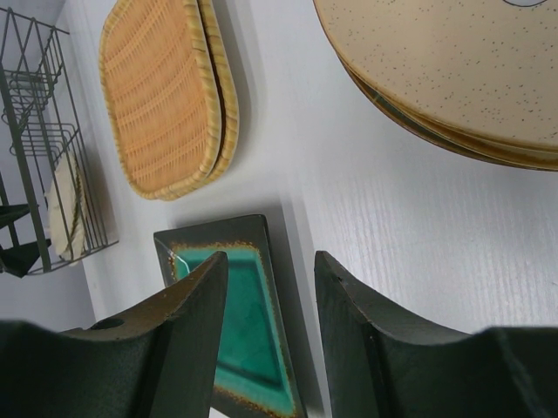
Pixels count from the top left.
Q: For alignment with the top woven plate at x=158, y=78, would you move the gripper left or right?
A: Left.
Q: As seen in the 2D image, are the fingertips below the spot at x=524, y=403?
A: No.
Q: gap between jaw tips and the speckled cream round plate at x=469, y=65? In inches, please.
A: 4.1 inches.
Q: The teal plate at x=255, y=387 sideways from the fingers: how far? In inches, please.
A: Left: 0.8 inches.
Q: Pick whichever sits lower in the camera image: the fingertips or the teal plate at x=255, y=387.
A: The teal plate at x=255, y=387.
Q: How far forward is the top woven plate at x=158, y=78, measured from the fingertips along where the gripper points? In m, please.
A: 0.234 meters.
